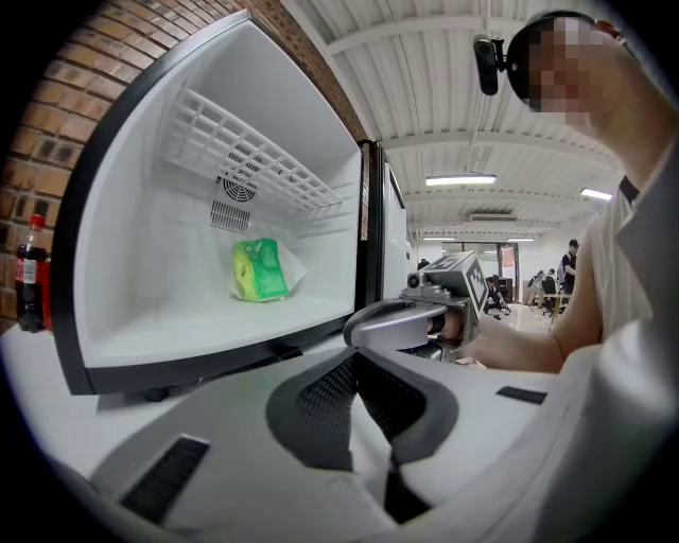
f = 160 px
Operator: I want the depth gap: how far behind the point at (297,326) is the point at (373,259) in cm? A rough figure will do. Number only.
Robot: 14
Operator: Give me the range from the camera to the point at (298,159). [cm] A rough figure will do. Number only.
Robot: 36
Operator: What's the depth to the point at (316,237) in cm? A rough figure will do. Number only.
Robot: 39
Operator: If I'm looking through this camera, how far away is the point at (375,290) in cm? A rough figure will do. Number only.
Robot: 33
Operator: How long would a straight line from the point at (297,326) to the point at (298,159) be in cm? A rough figure will do. Number only.
Robot: 39
